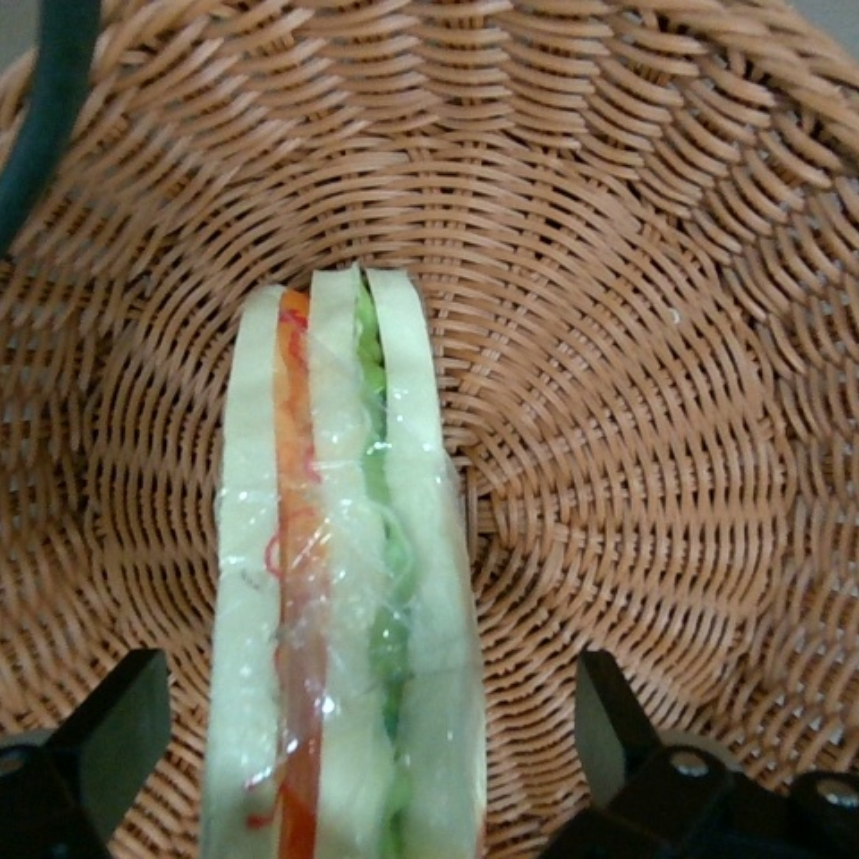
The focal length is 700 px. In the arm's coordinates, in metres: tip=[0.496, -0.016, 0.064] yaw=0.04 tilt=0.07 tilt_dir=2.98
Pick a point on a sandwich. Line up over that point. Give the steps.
Sandwich: at (339, 591)
Going straight down, the gripper lands at: (377, 661)
Gap right in the image ≈ -0.003 m
Gap up in the image ≈ 0.028 m
Image right, in the arm's axes = (cos(yaw), sin(yaw)) = (cos(0.04), sin(0.04)) = (0.999, 0.040)
Image up, in the arm's axes = (-sin(yaw), cos(yaw)) = (-0.040, 0.999)
Move = gap right × image right + gap up × image up = -0.003 × (0.999, 0.040) + 0.028 × (-0.040, 0.999) = (-0.004, 0.028) m
New position = tip + move = (0.496, -0.016) + (-0.004, 0.028) = (0.492, 0.012) m
Distance to move = √((-0.004)² + 0.028²) = 0.028 m
Lined up before the move (within 0.02 m)? 0.028 ≥ 0.02, so no
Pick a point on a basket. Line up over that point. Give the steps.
Basket: at (711, 358)
Going straight down, the gripper lands at: (377, 661)
Gap right in the image ≈ 0.090 m
Gap up in the image ≈ 0.067 m
Image right, in the arm's axes = (cos(yaw), sin(yaw)) = (cos(0.04), sin(0.04)) = (0.999, 0.040)
Image up, in the arm's axes = (-sin(yaw), cos(yaw)) = (-0.040, 0.999)
Move = gap right × image right + gap up × image up = 0.090 × (0.999, 0.040) + 0.067 × (-0.040, 0.999) = (0.087, 0.071) m
New position = tip + move = (0.496, -0.016) + (0.087, 0.071) = (0.583, 0.055) m
Distance to move = √(0.087² + 0.071²) = 0.112 m
Lined up before the move (within 0.02 m)? 0.112 ≥ 0.02, so no
